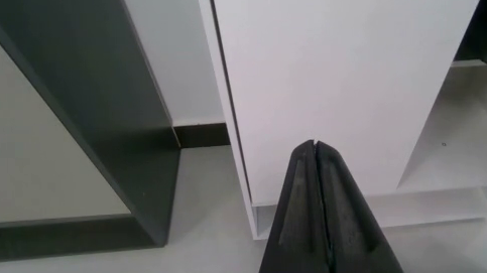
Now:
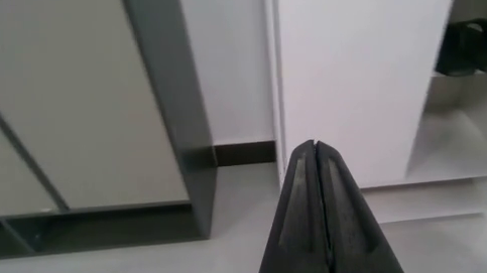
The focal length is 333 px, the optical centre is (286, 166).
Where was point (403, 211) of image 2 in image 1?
[393, 215]
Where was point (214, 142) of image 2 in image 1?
[173, 122]
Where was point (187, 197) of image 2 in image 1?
[128, 209]
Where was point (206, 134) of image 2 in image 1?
[162, 114]
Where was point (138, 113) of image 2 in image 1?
[35, 122]
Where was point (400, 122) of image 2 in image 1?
[397, 131]
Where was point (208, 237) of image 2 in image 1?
[165, 241]
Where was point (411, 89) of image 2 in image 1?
[416, 93]
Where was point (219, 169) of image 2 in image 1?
[183, 152]
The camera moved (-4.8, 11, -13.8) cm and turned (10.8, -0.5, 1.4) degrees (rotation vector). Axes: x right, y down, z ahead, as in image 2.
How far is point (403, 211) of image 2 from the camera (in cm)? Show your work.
Match in image 1: (393, 215)
Lens distortion: small
With the camera's turn undone = (393, 215) rotated by (-10.8, 0.5, -1.4) degrees = (403, 279)
Shift in y = 279 - 211 = 68 px
Pixels from centre = 279 - 166 = 113 px
Depth = (focal length · move down - pixels from centre · move ahead) / shift = (333 · 11 - 113 · (-13.8)) / 68 = (3663 - (-1559.4)) / 68 = 5222.4 / 68 = 76.8 cm
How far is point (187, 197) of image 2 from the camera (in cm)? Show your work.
Match in image 1: (128, 209)
Lens distortion: small
With the camera's turn undone = (128, 209) rotated by (-10.8, 0.5, -1.4) degrees = (127, 279)
Shift in y = 279 - 197 = 82 px
Pixels from centre = 279 - 166 = 113 px
Depth = (focal length · move down - pixels from centre · move ahead) / shift = (333 · 11 - 113 · (-13.8)) / 82 = (3663 - (-1559.4)) / 82 = 5222.4 / 82 = 63.7 cm
